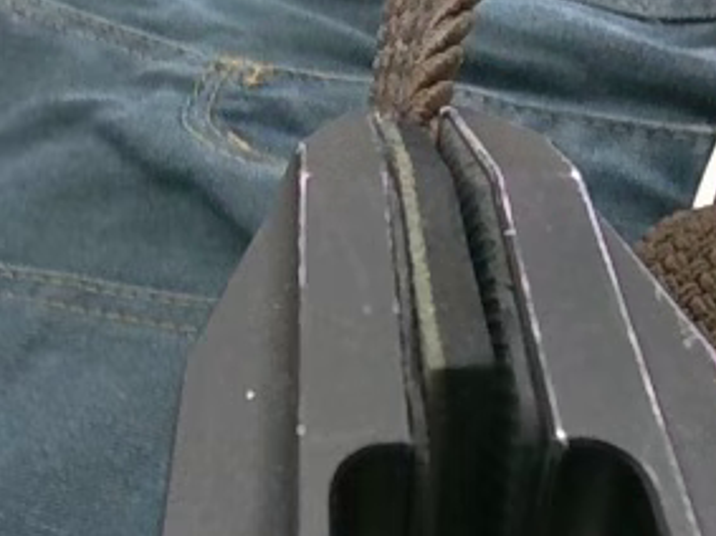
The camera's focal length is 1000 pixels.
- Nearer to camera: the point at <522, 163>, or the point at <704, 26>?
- The point at <522, 163>
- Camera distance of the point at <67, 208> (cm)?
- 25.0cm
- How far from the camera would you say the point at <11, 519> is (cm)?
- 19.4cm
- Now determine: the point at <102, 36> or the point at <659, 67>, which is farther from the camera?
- The point at <102, 36>
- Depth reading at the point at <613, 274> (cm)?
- 6.8cm
